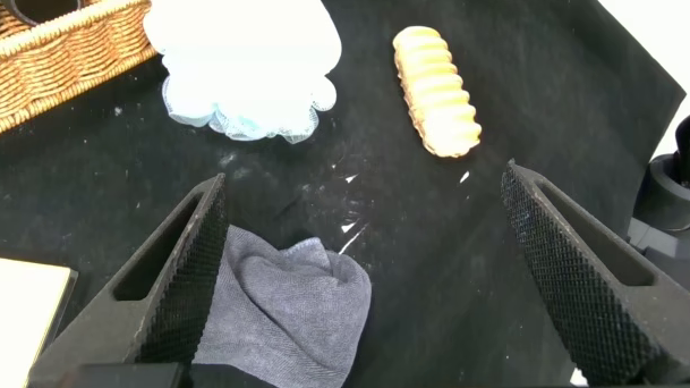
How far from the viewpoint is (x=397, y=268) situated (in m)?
0.315

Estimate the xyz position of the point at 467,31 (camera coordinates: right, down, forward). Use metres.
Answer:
(0.156, -0.208, 0.468)

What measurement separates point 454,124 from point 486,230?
0.362 ft

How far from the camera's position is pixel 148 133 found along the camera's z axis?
277 millimetres

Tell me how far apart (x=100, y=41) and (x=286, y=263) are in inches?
7.90

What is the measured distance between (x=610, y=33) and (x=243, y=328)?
2.362 feet

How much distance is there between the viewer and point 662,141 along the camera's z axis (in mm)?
553

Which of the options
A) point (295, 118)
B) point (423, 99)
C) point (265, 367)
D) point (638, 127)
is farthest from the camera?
point (638, 127)

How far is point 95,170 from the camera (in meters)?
0.253

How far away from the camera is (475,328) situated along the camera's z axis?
12.76 inches

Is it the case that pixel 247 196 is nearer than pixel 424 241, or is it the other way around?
pixel 247 196

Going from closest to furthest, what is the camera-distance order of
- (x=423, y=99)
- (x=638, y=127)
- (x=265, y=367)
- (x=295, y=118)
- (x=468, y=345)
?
(x=265, y=367), (x=295, y=118), (x=468, y=345), (x=423, y=99), (x=638, y=127)

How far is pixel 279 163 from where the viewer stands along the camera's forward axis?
1.012ft

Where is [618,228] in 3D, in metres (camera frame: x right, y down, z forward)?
(0.331, 0.042, 0.447)

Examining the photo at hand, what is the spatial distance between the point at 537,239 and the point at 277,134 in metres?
0.254

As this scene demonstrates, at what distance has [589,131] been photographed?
492mm

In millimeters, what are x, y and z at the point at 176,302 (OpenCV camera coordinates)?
(-36, 23, 78)

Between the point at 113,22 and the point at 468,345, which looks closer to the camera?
the point at 113,22

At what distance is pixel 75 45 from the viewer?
9.17 inches

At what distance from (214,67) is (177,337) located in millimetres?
212

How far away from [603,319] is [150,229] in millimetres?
260

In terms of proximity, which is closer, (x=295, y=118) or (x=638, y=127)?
(x=295, y=118)

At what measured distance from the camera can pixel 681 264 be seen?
485 millimetres
